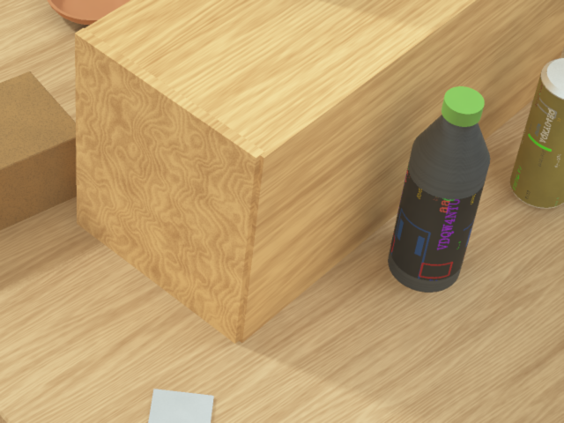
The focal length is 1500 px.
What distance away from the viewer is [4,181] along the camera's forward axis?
119.5 cm

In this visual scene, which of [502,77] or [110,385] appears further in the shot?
[502,77]

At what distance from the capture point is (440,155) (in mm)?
1129

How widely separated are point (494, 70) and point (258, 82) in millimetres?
286

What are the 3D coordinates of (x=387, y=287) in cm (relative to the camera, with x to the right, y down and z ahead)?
(8.6, 6.2, 122.8)

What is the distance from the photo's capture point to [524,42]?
4.272ft

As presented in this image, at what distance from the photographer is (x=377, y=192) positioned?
1.225 meters

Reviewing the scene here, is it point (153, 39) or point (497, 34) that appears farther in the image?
point (497, 34)

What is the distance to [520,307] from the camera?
4.026ft

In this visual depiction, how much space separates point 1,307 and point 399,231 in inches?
12.63

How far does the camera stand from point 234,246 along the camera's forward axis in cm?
110.1

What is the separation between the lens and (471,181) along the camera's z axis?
3.735ft

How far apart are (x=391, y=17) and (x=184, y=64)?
170mm

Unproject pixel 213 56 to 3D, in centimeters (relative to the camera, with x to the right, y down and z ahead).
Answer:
(-5.0, -11.2, 109.2)

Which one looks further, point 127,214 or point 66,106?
point 66,106

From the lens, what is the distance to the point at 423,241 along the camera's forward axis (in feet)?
3.894

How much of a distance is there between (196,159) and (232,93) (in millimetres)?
54
